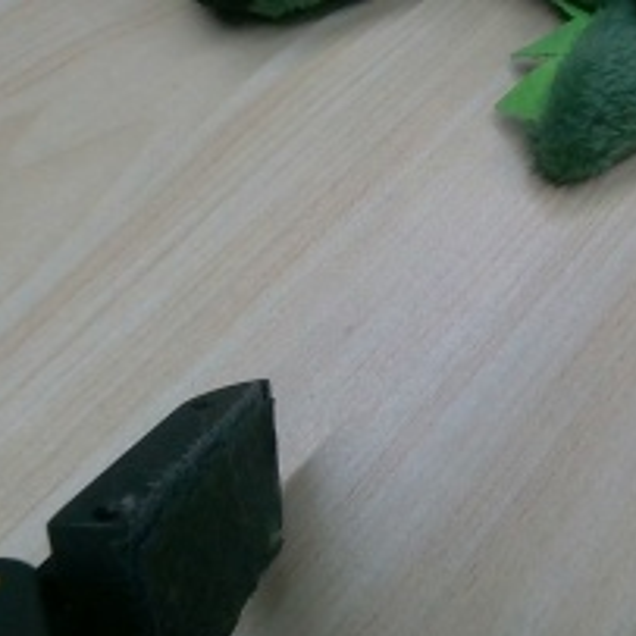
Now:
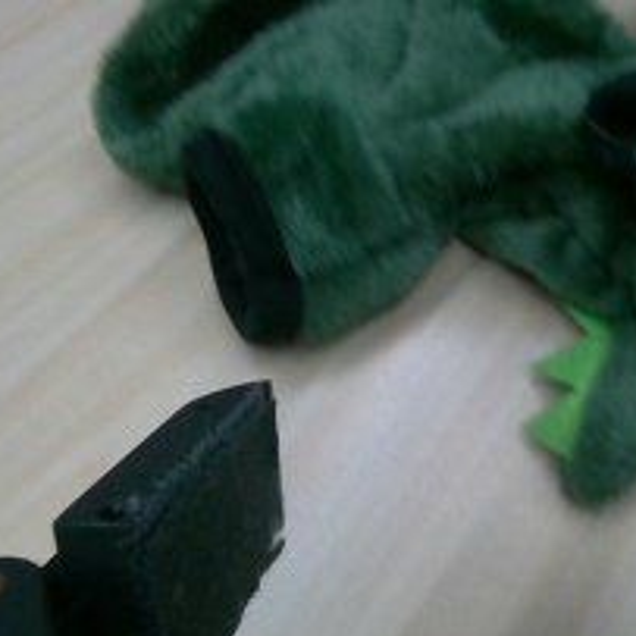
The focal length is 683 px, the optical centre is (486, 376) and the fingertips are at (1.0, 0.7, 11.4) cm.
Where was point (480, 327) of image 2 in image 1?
[464, 23]
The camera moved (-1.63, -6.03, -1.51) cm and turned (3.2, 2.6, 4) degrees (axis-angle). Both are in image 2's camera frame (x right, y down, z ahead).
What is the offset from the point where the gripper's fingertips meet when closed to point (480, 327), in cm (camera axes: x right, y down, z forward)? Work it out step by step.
Match in image 1: (464, 23)
Lens distortion: small
Corrected for the turn = (464, 23) rotated by (-3.2, -2.6, -4) degrees = (411, 72)
Parallax in y = 72 − 327 = -255 px
Pixels from centre = 72 − 376 = -304 px
Depth = (focal length × move down − pixels from centre × move ahead) ÷ parallax = (683 × (-6.03) − (-304) × (-1.51)) ÷ (-255) = (-4118.49 − 459.04) ÷ (-255) = -4577.53 ÷ (-255) = 18.0 cm
Right of the camera = (x − centre x) × depth ÷ focal length = (480 − 486) × 18.0 ÷ 683 = -0.2 cm
Down from the camera = (y − centre y) × depth ÷ focal length = (327 − 376) × 18.0 ÷ 683 = -1.3 cm
Offset = (right, down, depth) − fingertips = (-0.2, -1.3, 18.0) − (1.0, 0.7, 11.4) = (-1.2, -2.0, 6.6) cm
Between the fingers? no
